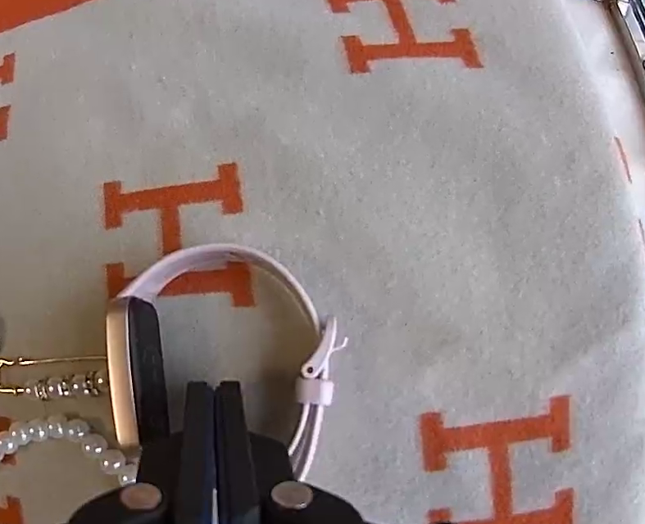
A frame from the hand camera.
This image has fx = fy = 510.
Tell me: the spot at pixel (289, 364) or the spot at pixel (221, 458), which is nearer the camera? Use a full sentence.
Of the spot at pixel (289, 364) and the spot at pixel (221, 458), the camera is closer to the spot at pixel (221, 458).

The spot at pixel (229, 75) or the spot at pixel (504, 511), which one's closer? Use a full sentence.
Comparing the spot at pixel (504, 511) and the spot at pixel (229, 75), the smaller distance from the camera belongs to the spot at pixel (504, 511).

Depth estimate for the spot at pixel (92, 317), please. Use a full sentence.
From the viewpoint of this photo, the spot at pixel (92, 317) is 14.3cm away.

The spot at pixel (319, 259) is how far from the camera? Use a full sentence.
The spot at pixel (319, 259) appears at a camera distance of 14.4cm.

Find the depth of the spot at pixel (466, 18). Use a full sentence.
From the viewpoint of this photo, the spot at pixel (466, 18) is 15.9cm away.

